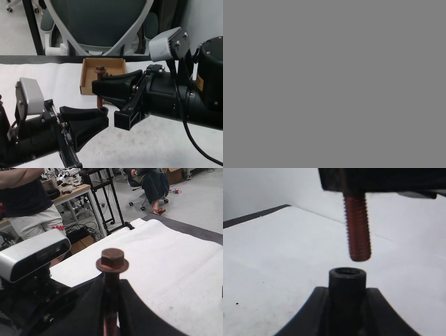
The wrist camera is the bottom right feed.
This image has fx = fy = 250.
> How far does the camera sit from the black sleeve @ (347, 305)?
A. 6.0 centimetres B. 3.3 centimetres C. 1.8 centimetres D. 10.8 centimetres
D
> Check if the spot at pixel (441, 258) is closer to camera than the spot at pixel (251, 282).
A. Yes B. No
B
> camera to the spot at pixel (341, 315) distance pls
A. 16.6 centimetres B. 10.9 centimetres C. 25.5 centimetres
B
